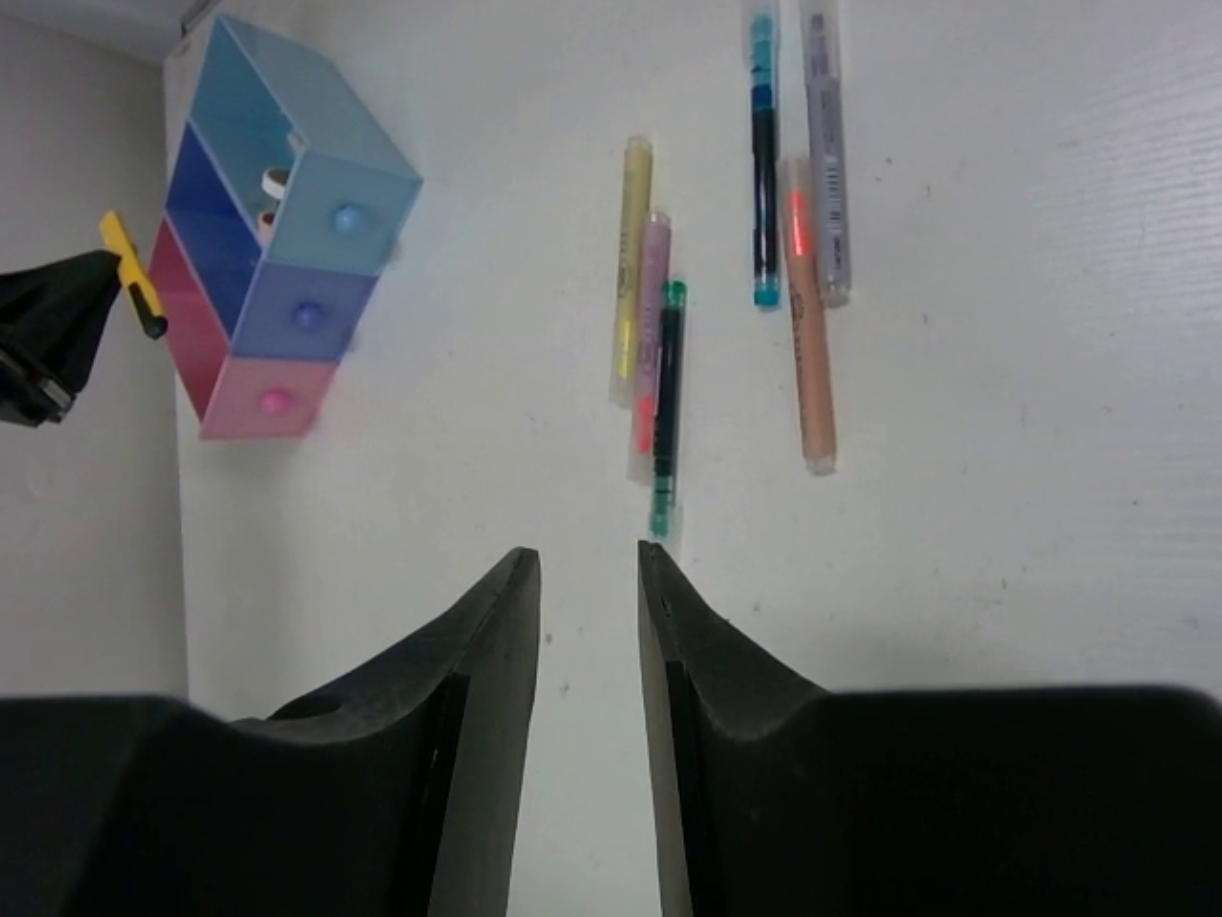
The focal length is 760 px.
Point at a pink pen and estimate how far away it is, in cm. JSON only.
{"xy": [655, 249], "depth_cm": 33.0}
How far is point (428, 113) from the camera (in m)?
0.447
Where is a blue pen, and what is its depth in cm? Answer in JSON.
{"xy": [760, 104], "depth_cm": 29.2}
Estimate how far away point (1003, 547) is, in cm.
24.6
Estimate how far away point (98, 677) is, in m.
0.729
